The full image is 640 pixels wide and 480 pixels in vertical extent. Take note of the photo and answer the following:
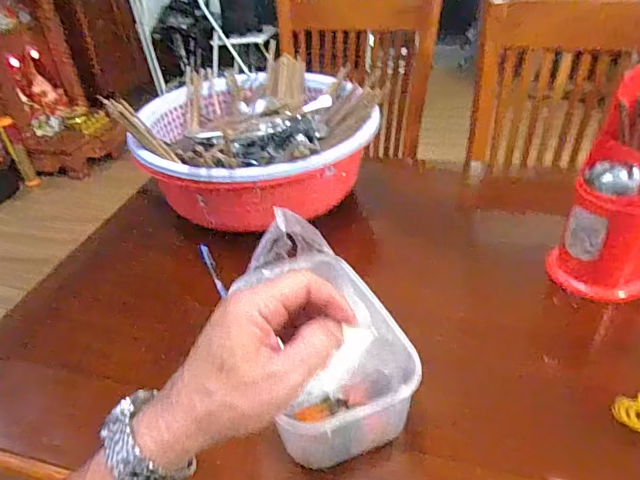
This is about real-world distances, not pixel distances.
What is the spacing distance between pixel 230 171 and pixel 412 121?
741mm

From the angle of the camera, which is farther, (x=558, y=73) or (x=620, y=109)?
(x=558, y=73)

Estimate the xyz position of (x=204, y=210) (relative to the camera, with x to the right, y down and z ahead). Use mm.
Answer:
(-198, -51, 786)

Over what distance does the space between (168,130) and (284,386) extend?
75.1 cm

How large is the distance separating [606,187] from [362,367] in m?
0.369

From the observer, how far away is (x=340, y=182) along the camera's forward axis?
83.5 cm

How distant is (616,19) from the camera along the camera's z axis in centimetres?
90.1

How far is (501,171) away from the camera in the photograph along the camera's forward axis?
1137mm

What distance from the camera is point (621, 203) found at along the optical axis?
1.905ft

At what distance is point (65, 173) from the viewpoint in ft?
8.366

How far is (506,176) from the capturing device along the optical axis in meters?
1.140

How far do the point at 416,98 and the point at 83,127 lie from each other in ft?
6.484

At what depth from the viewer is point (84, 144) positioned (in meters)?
2.546

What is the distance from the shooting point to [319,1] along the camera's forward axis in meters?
1.210

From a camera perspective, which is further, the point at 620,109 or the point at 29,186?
the point at 29,186

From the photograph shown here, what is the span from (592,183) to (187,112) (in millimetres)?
719

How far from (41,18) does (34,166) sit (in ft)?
2.528

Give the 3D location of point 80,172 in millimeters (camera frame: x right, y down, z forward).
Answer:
(-1390, -391, 2612)

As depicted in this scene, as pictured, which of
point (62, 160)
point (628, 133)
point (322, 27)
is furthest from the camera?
point (62, 160)

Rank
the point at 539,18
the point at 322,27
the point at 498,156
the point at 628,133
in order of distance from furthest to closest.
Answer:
the point at 322,27 > the point at 498,156 > the point at 539,18 > the point at 628,133

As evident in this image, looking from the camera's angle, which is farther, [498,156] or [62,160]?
[62,160]

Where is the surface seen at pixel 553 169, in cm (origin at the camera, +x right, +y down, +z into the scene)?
(52.7, -16.0, 109.7)

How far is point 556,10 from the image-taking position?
3.064ft
